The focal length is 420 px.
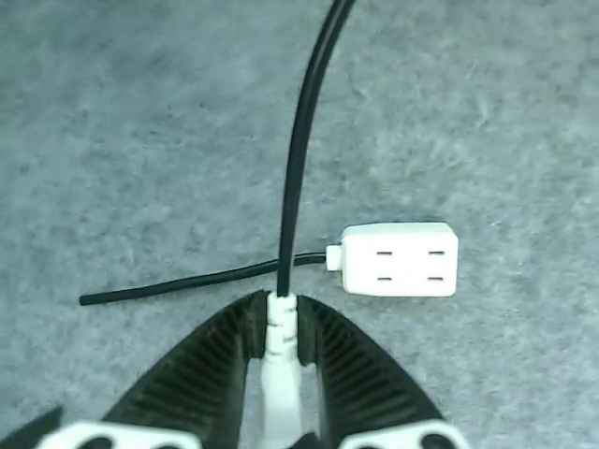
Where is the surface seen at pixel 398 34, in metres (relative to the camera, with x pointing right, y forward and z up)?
(0.036, 0.173, 0.078)

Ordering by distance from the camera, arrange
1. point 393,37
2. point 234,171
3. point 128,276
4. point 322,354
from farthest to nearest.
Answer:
point 128,276 > point 234,171 > point 393,37 > point 322,354

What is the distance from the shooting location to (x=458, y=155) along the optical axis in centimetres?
18.4

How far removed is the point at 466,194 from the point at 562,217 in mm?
44

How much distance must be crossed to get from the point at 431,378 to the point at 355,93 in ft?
0.484

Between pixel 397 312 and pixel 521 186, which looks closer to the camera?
pixel 521 186

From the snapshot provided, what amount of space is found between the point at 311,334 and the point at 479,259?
0.382ft

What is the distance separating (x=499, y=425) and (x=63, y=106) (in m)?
0.267

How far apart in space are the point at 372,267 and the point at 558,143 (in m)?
0.094

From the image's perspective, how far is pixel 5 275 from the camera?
0.721 feet

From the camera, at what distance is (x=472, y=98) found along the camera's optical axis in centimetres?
17.8

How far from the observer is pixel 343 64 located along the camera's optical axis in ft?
0.582

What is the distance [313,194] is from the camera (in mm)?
194

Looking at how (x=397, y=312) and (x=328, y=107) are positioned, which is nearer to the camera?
(x=328, y=107)

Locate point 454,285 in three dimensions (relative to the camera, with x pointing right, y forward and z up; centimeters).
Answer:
(6.2, 18.3, -2.6)

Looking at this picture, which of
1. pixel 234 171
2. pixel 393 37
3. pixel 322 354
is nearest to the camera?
pixel 322 354

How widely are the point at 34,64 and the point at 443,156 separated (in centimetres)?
18.6

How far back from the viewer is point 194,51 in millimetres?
181

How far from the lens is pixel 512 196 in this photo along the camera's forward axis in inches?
7.40

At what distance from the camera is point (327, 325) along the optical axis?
0.369 feet

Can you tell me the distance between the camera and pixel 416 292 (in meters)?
0.185

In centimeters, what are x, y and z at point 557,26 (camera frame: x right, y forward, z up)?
(9.8, 16.8, 7.9)

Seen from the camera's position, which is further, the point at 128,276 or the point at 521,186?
the point at 128,276
